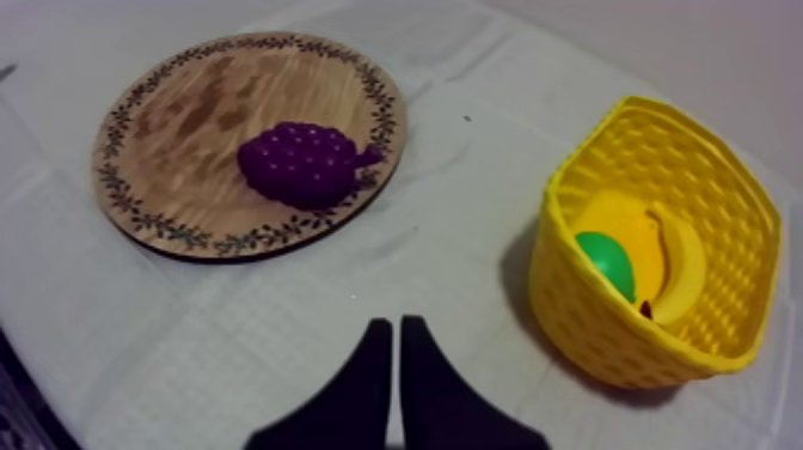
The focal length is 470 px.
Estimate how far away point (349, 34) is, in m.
0.503
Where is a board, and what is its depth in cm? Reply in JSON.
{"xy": [179, 119], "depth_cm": 39.7}
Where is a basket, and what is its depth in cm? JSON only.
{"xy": [584, 318], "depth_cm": 25.9}
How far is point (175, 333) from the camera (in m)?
0.283
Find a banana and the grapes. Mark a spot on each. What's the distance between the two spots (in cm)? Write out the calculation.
Banana: pixel (684, 257), depth ≈ 34.7 cm
Grapes: pixel (300, 163), depth ≈ 31.9 cm
Offset in the image plane ≈ 31.8 cm
Depth offset = 34.7 - 31.9 = 2.8 cm
Straight-line distance = √(offset in the image plane² + depth offset²) = √(31.8² + 2.8²) = 31.9 cm
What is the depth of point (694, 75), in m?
0.499
